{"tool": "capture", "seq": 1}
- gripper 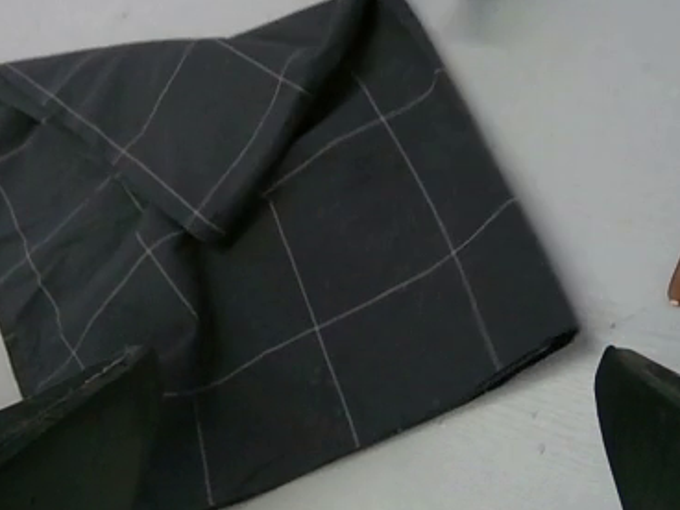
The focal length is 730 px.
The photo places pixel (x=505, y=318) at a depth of 0.365 meters.
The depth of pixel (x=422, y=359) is 0.376 meters.
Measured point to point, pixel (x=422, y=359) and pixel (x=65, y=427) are 0.282 meters apart.
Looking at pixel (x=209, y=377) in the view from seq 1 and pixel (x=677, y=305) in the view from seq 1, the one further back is pixel (x=209, y=377) in the view from seq 1.
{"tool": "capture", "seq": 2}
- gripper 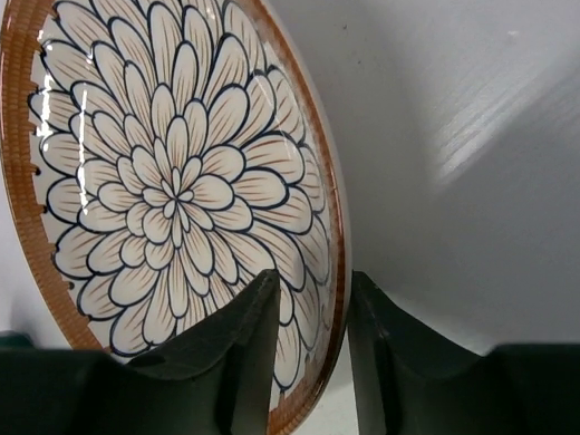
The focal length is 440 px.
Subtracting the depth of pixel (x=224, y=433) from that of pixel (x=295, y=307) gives 0.094 meters.
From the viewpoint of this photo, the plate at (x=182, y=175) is 0.187 meters away.
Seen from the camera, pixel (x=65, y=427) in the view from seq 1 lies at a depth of 0.108 meters.
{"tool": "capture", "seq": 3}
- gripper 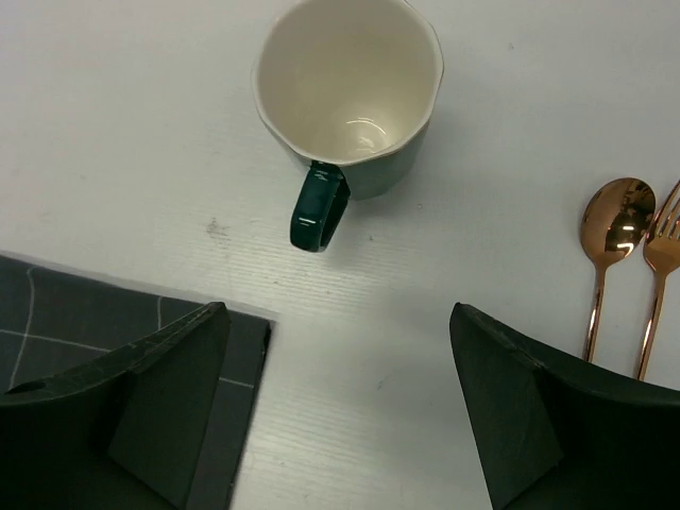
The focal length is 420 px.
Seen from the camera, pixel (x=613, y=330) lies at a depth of 0.261 meters.
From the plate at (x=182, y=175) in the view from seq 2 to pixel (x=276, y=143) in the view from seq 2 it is 0.055 meters.
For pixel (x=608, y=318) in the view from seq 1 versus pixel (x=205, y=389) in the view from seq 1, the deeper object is pixel (x=205, y=389) in the view from seq 1.
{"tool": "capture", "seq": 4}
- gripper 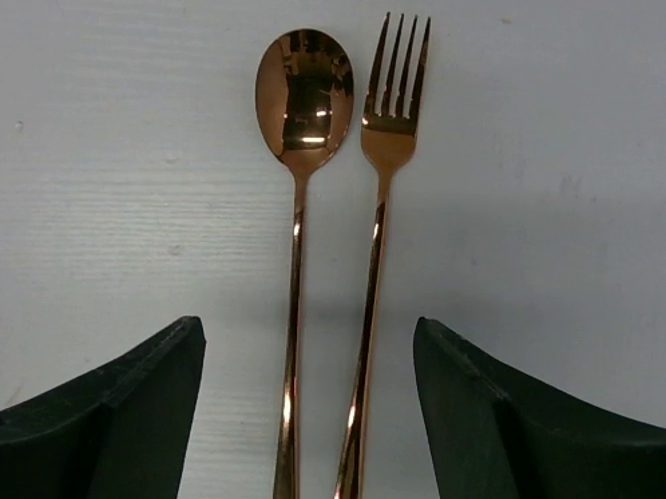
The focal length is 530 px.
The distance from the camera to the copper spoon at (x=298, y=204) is 0.220 meters.
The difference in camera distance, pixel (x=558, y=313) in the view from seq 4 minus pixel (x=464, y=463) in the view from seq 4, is 0.123 meters.
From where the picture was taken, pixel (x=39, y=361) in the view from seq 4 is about 0.216 meters away.
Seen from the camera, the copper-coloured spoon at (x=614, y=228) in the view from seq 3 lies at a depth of 0.250 meters.
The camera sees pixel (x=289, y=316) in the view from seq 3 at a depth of 0.279 meters.
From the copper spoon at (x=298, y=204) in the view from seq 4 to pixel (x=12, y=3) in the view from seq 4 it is 0.147 meters.
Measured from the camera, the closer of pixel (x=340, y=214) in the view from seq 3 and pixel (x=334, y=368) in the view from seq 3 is pixel (x=340, y=214) in the view from seq 3.
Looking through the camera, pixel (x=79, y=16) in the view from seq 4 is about 0.215 meters away.
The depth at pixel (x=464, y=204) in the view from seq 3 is 0.279 meters.
